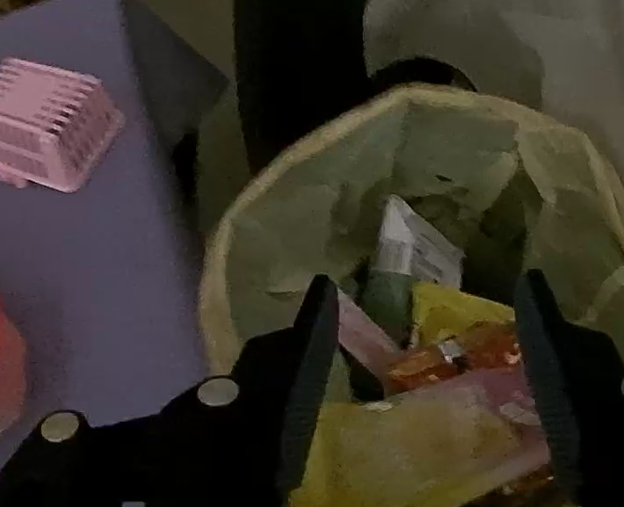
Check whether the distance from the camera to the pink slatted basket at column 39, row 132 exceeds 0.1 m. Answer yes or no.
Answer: Yes
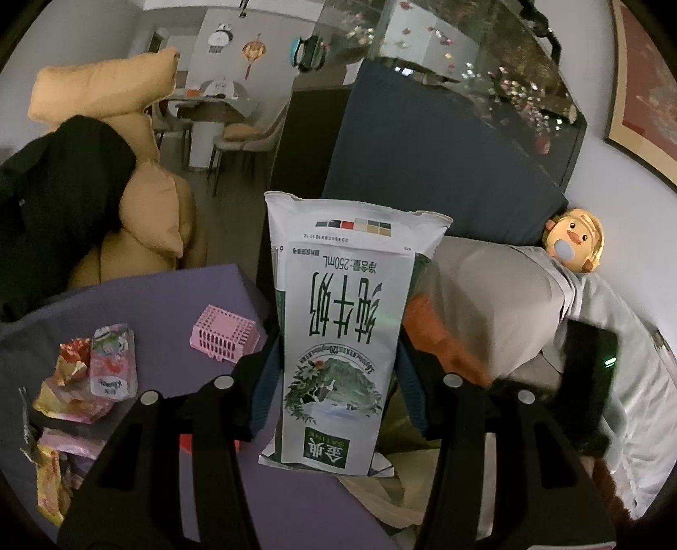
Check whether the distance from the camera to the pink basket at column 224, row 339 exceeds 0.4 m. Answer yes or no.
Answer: No
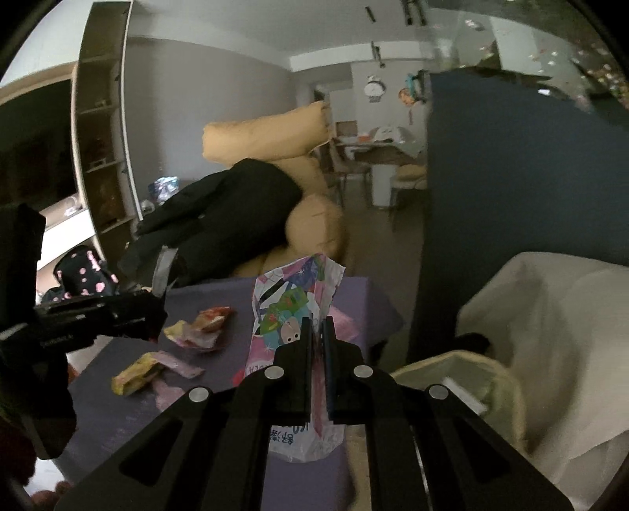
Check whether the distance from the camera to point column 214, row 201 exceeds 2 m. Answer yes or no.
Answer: No
